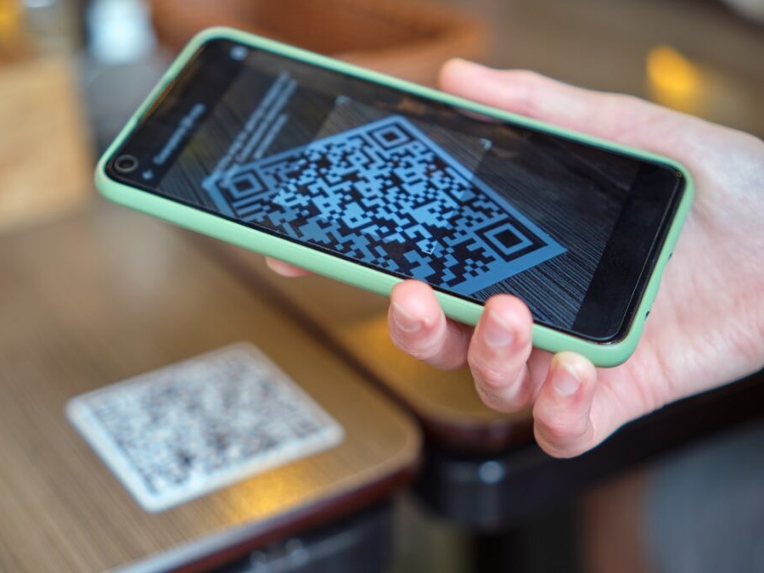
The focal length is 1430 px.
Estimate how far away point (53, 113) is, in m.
0.547
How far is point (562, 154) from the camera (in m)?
0.395
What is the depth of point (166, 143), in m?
0.384
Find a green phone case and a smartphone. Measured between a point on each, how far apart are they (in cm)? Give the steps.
Green phone case: at (357, 271), depth ≈ 36.0 cm
Smartphone: at (403, 189), depth ≈ 38.1 cm
Gap across the image ≈ 2.6 cm
Depth gap = 38.1 - 36.0 = 2.1 cm
Distance = √(gap across the image² + depth gap²) = √(2.6² + 2.1²) = 3.3 cm
